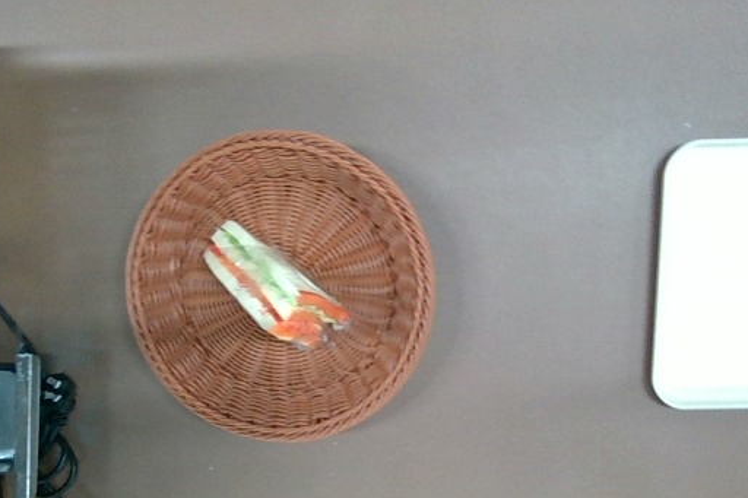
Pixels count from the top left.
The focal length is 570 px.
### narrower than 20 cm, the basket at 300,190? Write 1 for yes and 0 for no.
0

